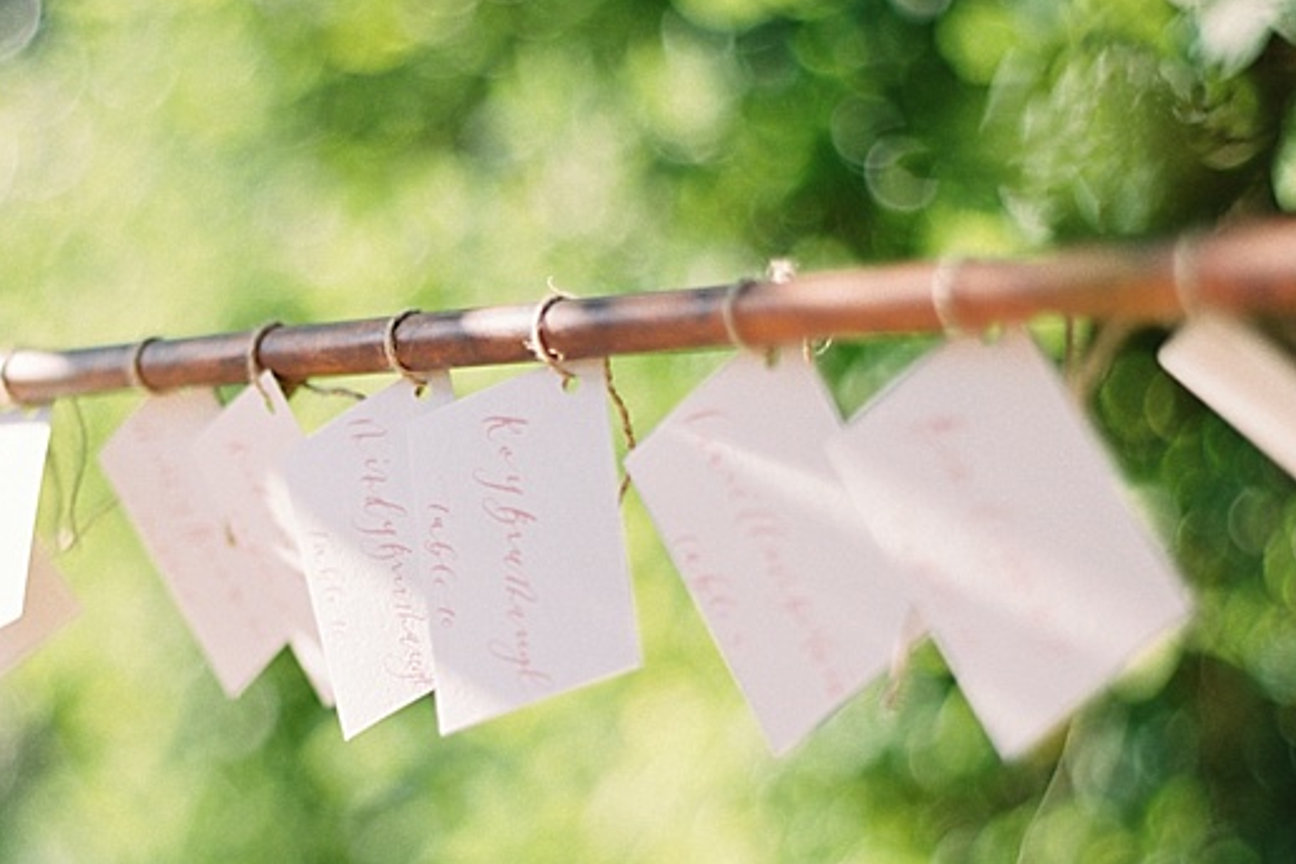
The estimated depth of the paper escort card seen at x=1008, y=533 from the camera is 67.6 cm.
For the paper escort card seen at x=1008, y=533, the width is 5.2 cm.
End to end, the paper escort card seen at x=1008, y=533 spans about 8.3 cm.
